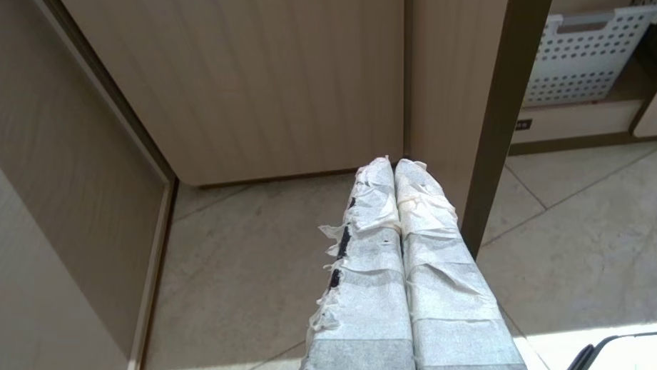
Q: Find the depth of the spot at 620,85. In centimetres, please. Return JSON.
A: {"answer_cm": 85.7}
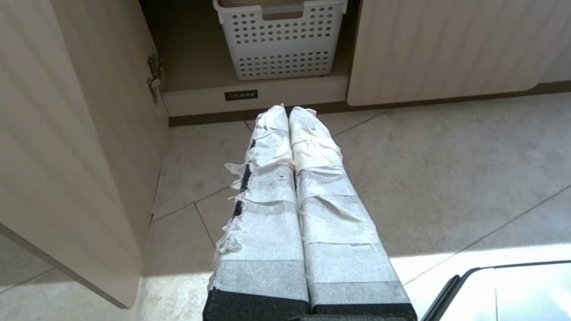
Q: Find the depth of the spot at 348,146. In centimetres, please. Return JSON.
A: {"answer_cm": 90.1}
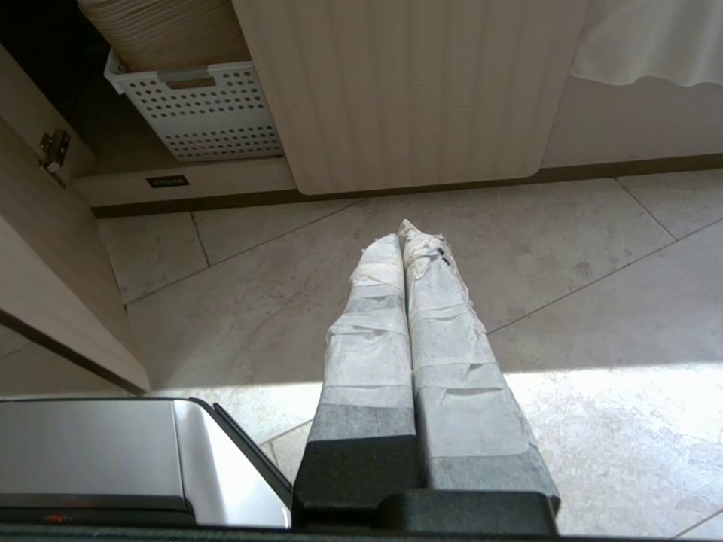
Q: Find the depth of the spot at 575,354. In centimetres, please. Return JSON.
A: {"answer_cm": 72.0}
